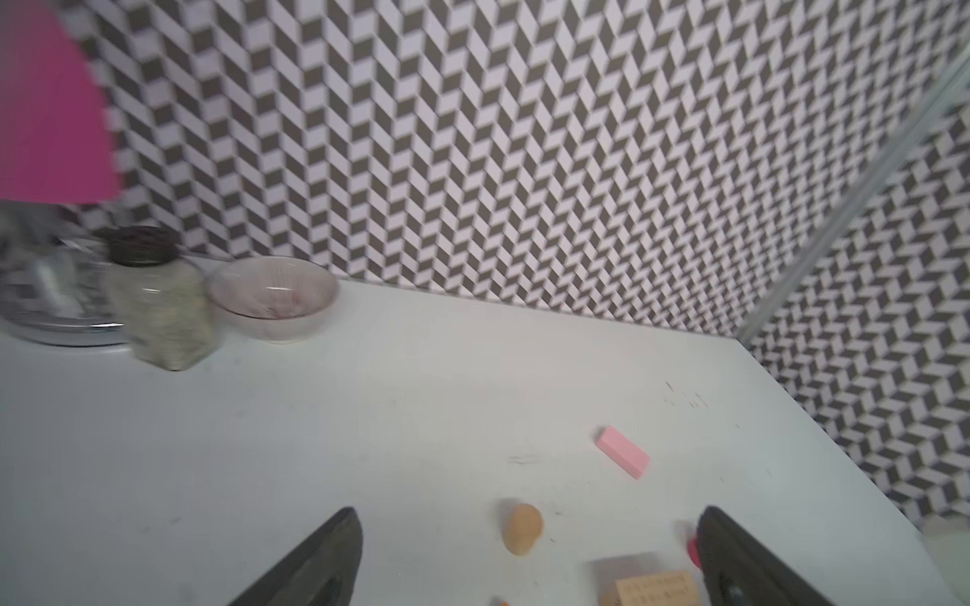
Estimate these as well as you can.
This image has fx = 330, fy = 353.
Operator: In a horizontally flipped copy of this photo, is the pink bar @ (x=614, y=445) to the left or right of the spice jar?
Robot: left
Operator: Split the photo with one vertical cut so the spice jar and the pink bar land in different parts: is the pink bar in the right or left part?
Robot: right
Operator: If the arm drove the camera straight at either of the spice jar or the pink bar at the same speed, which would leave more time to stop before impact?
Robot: the pink bar
